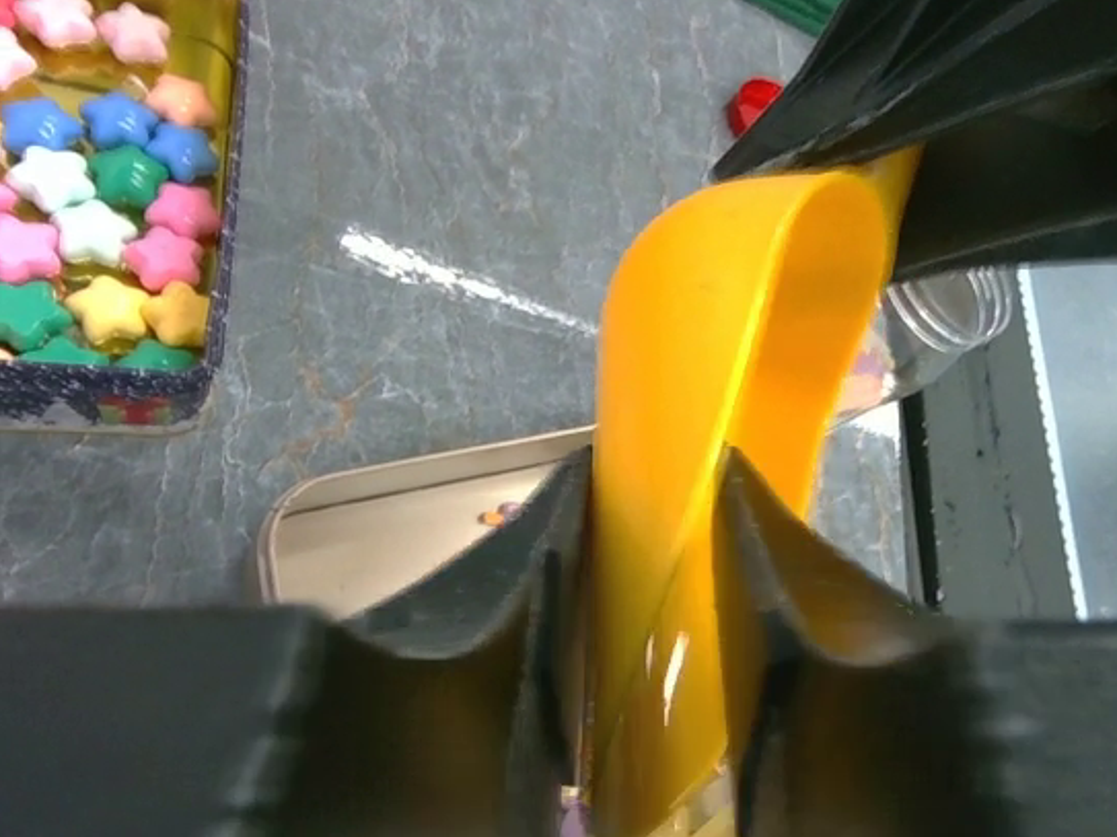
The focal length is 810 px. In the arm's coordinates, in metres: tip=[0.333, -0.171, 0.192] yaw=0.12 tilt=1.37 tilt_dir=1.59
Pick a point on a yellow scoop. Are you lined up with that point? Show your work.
Yellow scoop: pixel (741, 301)
Going straight down, the gripper lands at: (428, 616)
Offset right in the image ≈ -0.007 m, after correcting for the viewing angle (in raw pixels, the point is right of the landing spot)
Offset up in the image ≈ 0.012 m
Image right, in the arm's axes = (cos(yaw), sin(yaw)) = (cos(0.12), sin(0.12)) = (0.993, 0.120)
Image up, in the arm's axes = (-sin(yaw), cos(yaw)) = (-0.120, 0.993)
Move = offset right · image right + offset up · image up = -0.007 · (0.993, 0.120) + 0.012 · (-0.120, 0.993) = (-0.008, 0.011) m
Goal = tip + move = (0.333, -0.171) + (-0.008, 0.011) = (0.325, -0.160) m
Distance to move = √((-0.008)² + 0.011²) = 0.014 m
Lined up (within 0.02 m)? 0.014 < 0.02, so yes
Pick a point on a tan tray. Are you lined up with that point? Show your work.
Tan tray: pixel (352, 537)
Going straight down, the gripper lands at: (428, 616)
Offset right in the image ≈ -0.031 m
Offset up in the image ≈ 0.024 m
Image right, in the arm's axes = (cos(yaw), sin(yaw)) = (cos(0.12), sin(0.12)) = (0.993, 0.120)
Image up, in the arm's axes = (-sin(yaw), cos(yaw)) = (-0.120, 0.993)
Move = offset right · image right + offset up · image up = -0.031 · (0.993, 0.120) + 0.024 · (-0.120, 0.993) = (-0.034, 0.020) m
Goal = tip + move = (0.333, -0.171) + (-0.034, 0.020) = (0.299, -0.151) m
Distance to move = √((-0.034)² + 0.020²) = 0.039 m
Lined up (within 0.02 m)? 0.039 ≥ 0.02, so no
